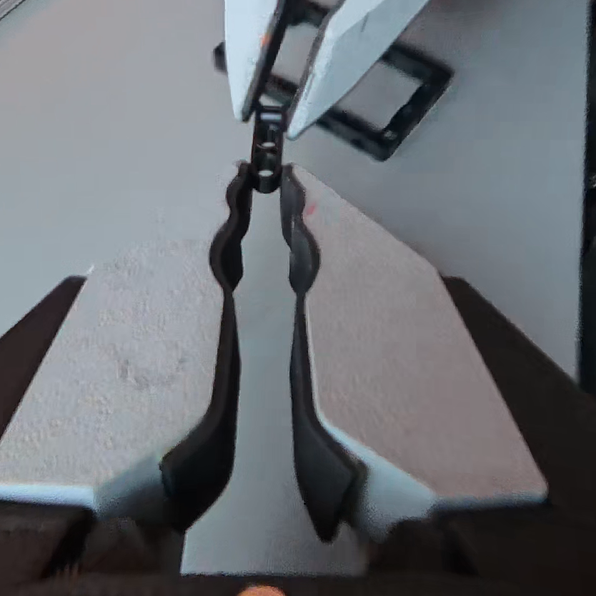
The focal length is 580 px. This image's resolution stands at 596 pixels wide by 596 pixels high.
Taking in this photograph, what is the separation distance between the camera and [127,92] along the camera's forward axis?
8.98 inches

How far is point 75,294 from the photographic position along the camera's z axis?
9.0cm

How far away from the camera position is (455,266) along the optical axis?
0.204 m

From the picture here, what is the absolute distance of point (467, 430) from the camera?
0.246 feet

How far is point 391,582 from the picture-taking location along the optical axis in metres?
0.057

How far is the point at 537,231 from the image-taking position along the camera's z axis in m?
0.212

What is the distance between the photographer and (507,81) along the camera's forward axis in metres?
0.243

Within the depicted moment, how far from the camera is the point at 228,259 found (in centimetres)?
10.6
